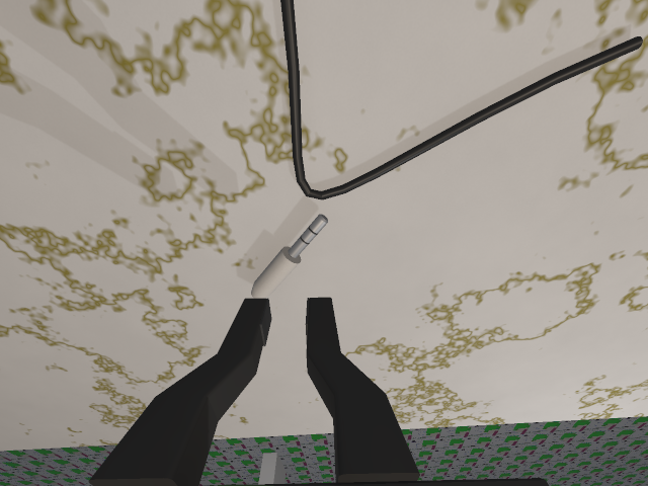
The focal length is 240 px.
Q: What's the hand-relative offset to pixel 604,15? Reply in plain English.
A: In the end effector's own frame, reaching pixel 604,15 takes a move of 0.122 meters to the right, 0.109 meters up and 0.039 meters forward.
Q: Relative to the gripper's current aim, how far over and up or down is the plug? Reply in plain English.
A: You point straight at the plug after moving 0.005 meters to the left and 0.006 meters up.
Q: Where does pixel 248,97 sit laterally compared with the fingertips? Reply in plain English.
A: The left/right displacement of pixel 248,97 relative to the tool tip is 0.016 meters to the left.
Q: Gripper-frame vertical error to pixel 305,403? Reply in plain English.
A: The TCP, moving up or down in the tool frame to center on pixel 305,403, needs to go 0.178 meters down.
